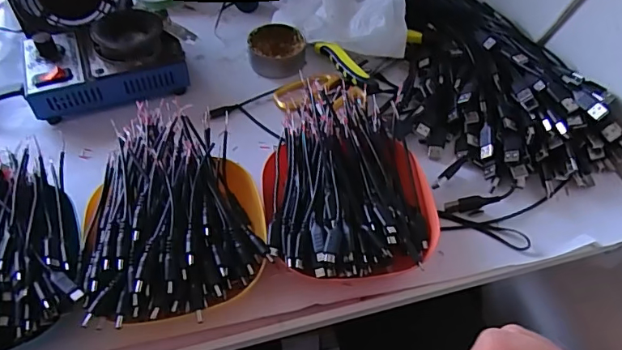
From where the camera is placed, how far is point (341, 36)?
0.54 meters

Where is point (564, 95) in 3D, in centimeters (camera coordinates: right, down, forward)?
(23.6, -7.4, 44.7)

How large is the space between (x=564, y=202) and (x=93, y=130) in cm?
45.3

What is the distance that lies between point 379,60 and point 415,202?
202 mm

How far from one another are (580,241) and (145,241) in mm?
351

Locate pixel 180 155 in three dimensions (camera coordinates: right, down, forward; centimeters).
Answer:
(-10.8, -1.6, 39.7)

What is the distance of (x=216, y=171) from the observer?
40.5 cm

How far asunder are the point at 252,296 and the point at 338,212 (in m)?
0.09

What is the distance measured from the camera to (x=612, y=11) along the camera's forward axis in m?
0.43

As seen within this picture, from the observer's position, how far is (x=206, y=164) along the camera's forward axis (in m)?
0.40

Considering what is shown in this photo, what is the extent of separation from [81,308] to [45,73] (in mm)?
255

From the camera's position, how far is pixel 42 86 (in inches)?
17.66

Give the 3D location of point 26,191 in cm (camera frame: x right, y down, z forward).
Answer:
(-22.0, 1.3, 37.1)

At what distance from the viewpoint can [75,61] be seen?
18.47 inches

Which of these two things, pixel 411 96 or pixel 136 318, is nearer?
pixel 136 318

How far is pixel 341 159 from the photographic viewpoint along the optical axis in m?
0.39

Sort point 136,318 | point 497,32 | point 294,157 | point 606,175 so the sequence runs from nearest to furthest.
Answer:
point 136,318 → point 294,157 → point 606,175 → point 497,32

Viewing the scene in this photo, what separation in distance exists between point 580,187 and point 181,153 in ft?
1.19

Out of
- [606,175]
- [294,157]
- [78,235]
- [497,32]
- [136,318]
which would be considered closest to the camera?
[136,318]

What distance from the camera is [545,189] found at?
17.19 inches

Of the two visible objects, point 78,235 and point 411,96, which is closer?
point 78,235

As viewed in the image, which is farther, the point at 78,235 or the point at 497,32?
the point at 497,32

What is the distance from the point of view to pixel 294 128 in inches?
16.53
